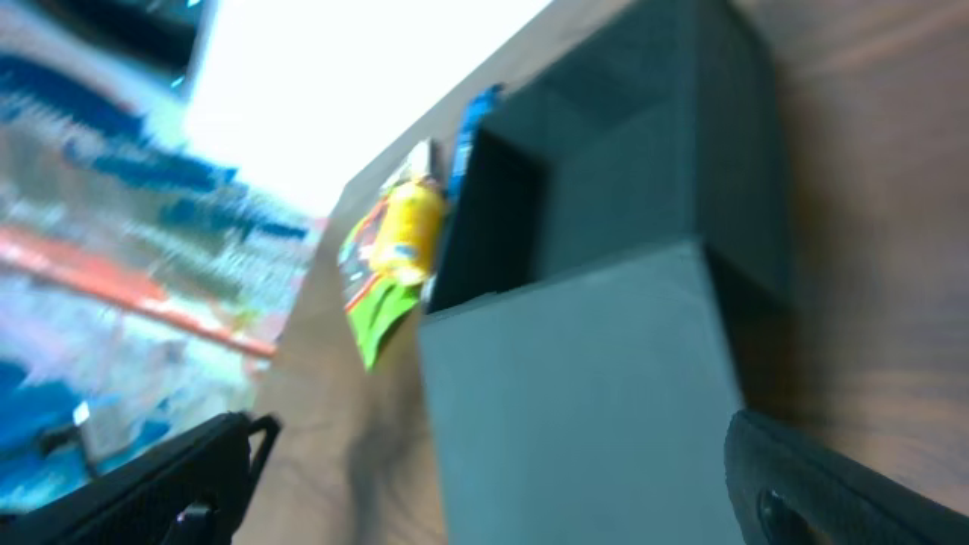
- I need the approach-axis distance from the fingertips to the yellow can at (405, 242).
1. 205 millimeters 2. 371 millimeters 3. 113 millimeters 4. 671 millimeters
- 2
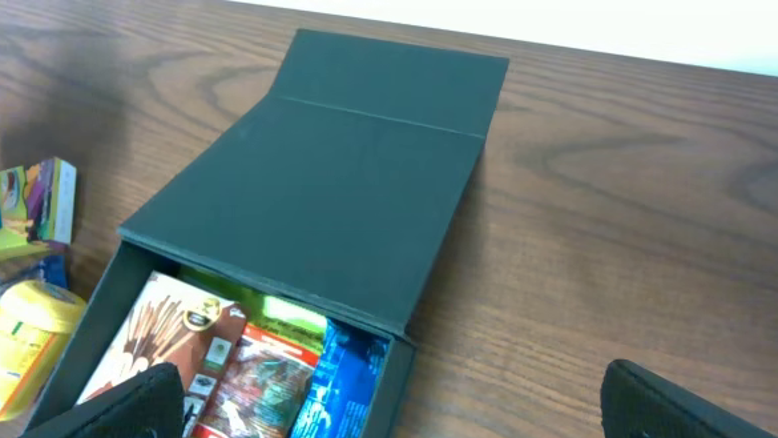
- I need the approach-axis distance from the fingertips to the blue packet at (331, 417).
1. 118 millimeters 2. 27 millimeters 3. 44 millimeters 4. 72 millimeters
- 1
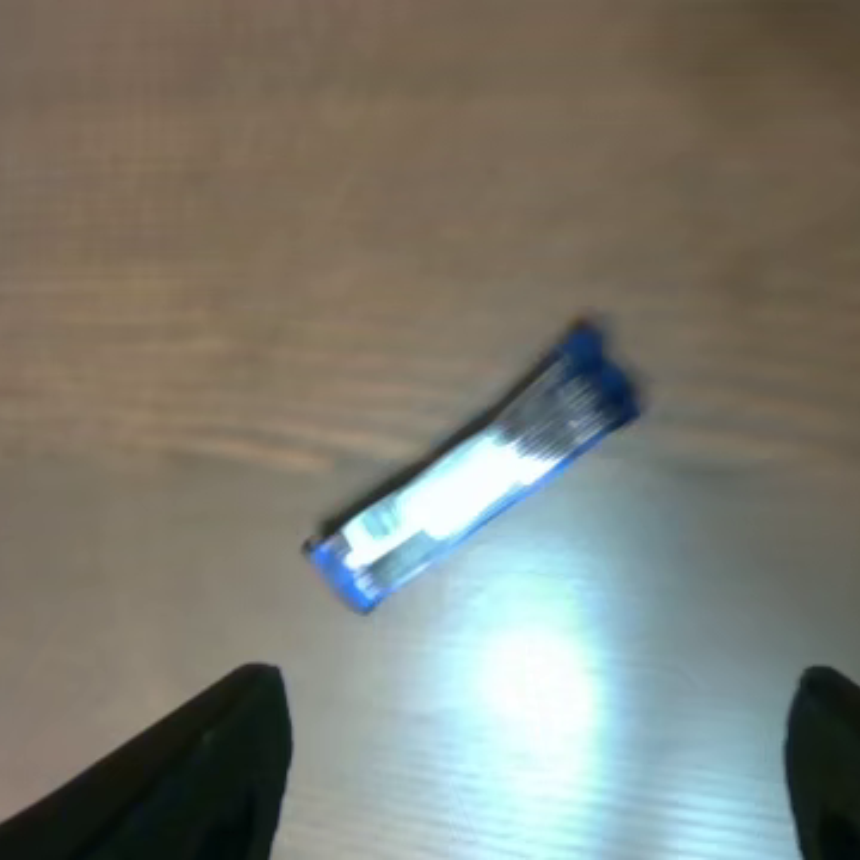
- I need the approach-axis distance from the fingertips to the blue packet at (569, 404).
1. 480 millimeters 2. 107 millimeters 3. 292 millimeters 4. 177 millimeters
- 4
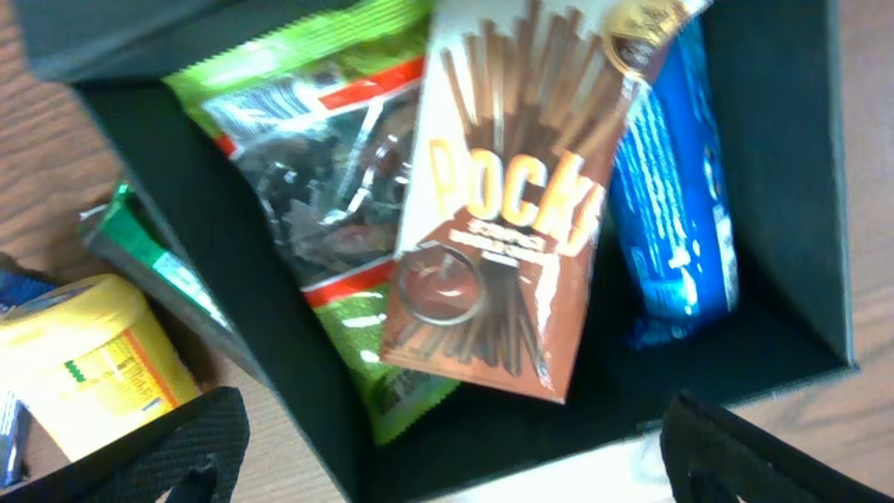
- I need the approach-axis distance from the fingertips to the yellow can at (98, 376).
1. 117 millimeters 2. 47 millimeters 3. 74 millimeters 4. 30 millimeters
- 3
